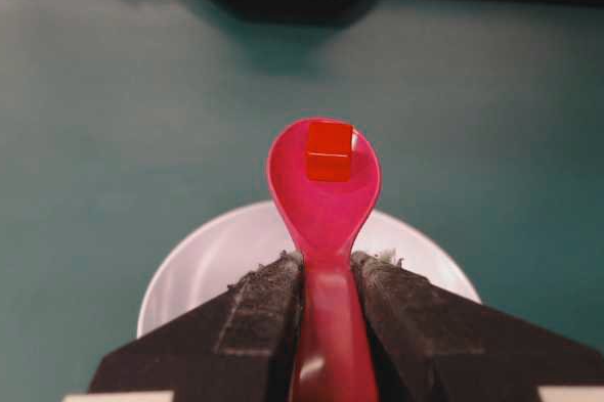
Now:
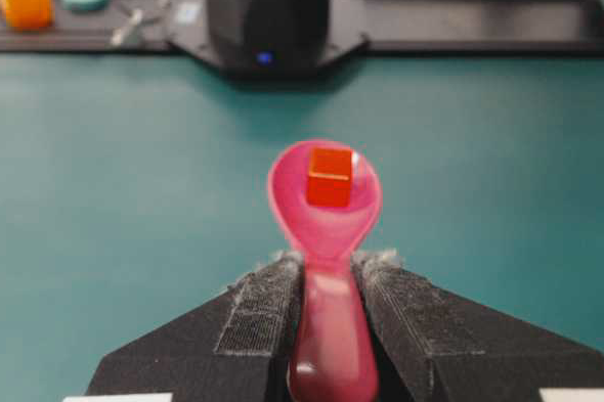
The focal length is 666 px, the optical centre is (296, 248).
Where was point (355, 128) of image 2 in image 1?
[367, 66]
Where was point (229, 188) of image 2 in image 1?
[231, 121]
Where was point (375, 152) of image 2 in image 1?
[387, 92]
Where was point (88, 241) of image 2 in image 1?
[77, 169]
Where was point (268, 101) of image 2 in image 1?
[275, 35]
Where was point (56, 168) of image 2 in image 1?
[45, 92]
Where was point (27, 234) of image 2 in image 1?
[10, 159]
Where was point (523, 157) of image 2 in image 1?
[545, 103]
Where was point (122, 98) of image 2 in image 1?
[118, 24]
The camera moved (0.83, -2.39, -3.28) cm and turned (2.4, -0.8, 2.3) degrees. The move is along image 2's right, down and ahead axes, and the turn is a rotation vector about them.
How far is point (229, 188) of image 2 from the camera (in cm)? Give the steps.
Match in image 1: (231, 121)
Lens distortion: small
Without the rotation = (231, 121) rotated by (-2.4, 0.8, -2.3) degrees = (236, 152)
Disparity in y = 152 - 188 = -36 px
Pixels from centre = 152 - 248 = -96 px
Depth = (focal length * move down - pixels from centre * move ahead) / disparity = (666 * (-2.39) - (-96) * (-3.28)) / (-36) = (-1591.74 - 314.88) / (-36) = -1906.62 / (-36) = 53.0 cm
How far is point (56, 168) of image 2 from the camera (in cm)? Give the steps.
Match in image 1: (45, 92)
Lens distortion: small
Without the rotation = (45, 92) rotated by (-2.4, 0.8, -2.3) degrees = (52, 132)
Disparity in y = 132 - 168 = -36 px
Pixels from centre = 132 - 248 = -116 px
Depth = (focal length * move down - pixels from centre * move ahead) / disparity = (666 * (-2.39) - (-116) * (-3.28)) / (-36) = (-1591.74 - 380.48) / (-36) = -1972.22 / (-36) = 54.8 cm
